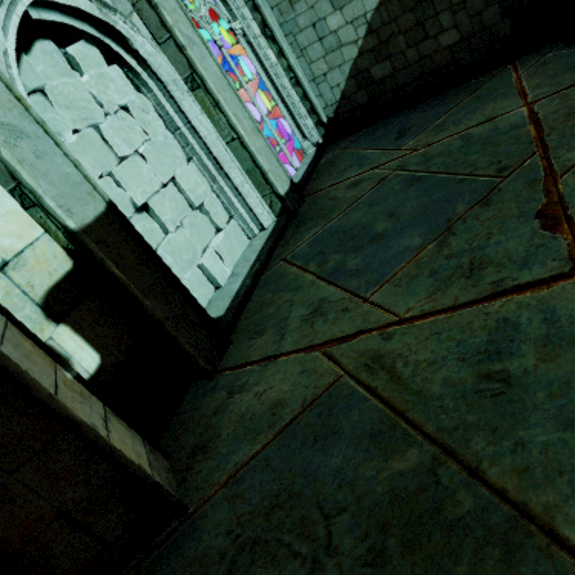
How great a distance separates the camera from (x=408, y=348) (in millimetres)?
4062

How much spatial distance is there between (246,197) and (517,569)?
6255 millimetres

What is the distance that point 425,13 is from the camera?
28.0 feet

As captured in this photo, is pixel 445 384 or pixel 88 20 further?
pixel 88 20

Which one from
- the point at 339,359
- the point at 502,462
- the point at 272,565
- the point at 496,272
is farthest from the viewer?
the point at 339,359

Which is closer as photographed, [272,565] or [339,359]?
[272,565]

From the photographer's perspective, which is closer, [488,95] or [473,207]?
[473,207]

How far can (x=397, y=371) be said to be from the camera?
393 cm

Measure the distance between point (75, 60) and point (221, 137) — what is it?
2.08m

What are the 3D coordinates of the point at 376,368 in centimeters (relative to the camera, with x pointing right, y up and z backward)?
(77, -69, -411)

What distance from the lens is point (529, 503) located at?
2.56 metres

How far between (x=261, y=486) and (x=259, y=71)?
793cm

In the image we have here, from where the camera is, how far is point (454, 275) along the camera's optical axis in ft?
14.7

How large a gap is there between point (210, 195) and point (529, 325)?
17.1 feet

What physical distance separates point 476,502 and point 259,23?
924cm

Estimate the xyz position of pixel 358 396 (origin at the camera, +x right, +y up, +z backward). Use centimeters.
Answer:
(60, -88, -399)

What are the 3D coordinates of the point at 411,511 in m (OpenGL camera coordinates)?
(0.77, -1.36, -2.95)

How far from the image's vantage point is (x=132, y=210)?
20.7 feet

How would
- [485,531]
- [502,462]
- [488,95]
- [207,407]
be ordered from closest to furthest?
1. [485,531]
2. [502,462]
3. [207,407]
4. [488,95]

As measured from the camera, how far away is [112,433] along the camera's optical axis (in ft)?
13.5

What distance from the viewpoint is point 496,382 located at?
328cm

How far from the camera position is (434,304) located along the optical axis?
14.1ft

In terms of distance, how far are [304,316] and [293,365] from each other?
75 centimetres
